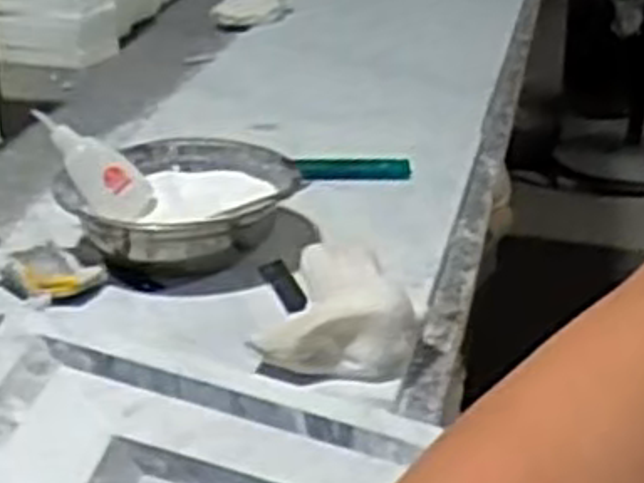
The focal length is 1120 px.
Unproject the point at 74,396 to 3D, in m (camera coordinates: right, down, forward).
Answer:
(-0.118, 0.074, 0.520)

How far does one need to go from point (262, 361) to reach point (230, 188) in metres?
0.24

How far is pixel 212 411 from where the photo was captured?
0.54 m

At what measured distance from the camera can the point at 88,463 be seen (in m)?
0.48

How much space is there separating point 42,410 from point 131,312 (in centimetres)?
19.2

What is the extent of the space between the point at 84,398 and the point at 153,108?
2.146 feet

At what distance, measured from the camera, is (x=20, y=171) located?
979 millimetres

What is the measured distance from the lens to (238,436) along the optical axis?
1.722ft

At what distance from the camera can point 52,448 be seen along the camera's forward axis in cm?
48.2

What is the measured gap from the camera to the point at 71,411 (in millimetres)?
508

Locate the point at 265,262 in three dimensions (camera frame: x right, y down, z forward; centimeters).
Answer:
(-4.0, 1.5, 79.3)

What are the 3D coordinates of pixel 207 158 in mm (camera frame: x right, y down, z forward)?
(-88, -63, 856)

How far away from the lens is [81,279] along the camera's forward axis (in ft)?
2.36

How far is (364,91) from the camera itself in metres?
1.15

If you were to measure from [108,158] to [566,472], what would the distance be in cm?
54.8

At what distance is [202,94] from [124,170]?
379 millimetres

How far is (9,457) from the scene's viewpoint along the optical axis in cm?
47.0
